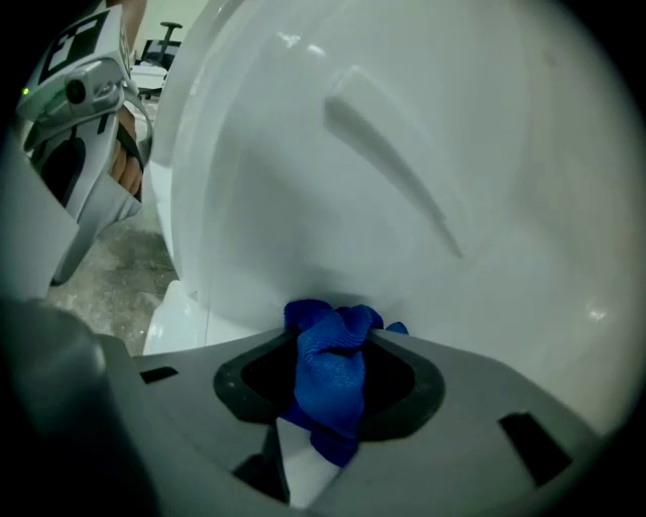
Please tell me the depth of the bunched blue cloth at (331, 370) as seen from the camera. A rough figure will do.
about 7 centimetres
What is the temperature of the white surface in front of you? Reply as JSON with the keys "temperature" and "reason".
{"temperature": null, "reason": "The photo can't show how warm or cold the surface is."}
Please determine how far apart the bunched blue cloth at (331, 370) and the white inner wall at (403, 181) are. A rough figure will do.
about 11 centimetres
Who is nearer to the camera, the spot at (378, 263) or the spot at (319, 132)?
the spot at (319, 132)
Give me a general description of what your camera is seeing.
A large, smooth, glossy white surface fills most of the view, and a bunched blue cloth is held in the grey gripper at the bottom. On the left, a person's hand is partly visible by a white and grey handheld device, with a grey floor beyond it.
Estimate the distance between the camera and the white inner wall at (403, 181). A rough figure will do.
about 7 centimetres
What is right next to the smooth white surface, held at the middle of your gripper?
A crumpled blue cloth
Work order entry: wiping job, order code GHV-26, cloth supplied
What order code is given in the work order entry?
GHV-26
